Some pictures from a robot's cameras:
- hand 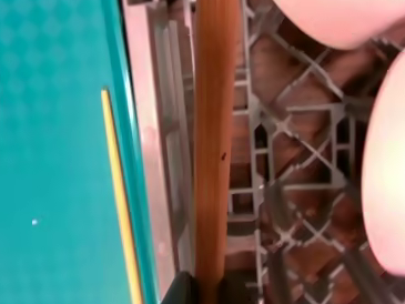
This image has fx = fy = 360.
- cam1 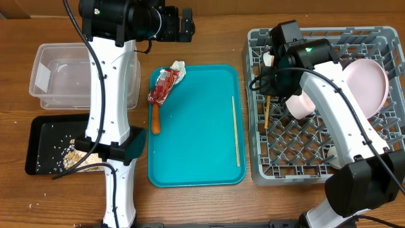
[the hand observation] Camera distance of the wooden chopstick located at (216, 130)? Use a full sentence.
Looking through the camera, the wooden chopstick located at (216, 130) is about 8 cm away.

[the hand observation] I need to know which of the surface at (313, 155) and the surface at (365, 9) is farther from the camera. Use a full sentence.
Depth comparison of the surface at (313, 155) and the surface at (365, 9): the farther is the surface at (313, 155).

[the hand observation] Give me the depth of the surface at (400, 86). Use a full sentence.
The distance from the camera to the surface at (400, 86) is 15 cm.

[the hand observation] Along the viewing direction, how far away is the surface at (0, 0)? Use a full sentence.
In camera coordinates, the surface at (0, 0) has a depth of 25 cm.

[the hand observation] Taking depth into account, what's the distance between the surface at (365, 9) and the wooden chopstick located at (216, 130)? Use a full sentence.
The real-world distance between the surface at (365, 9) and the wooden chopstick located at (216, 130) is approximately 10 cm.

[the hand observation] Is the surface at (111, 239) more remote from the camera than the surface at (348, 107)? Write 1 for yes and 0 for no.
1

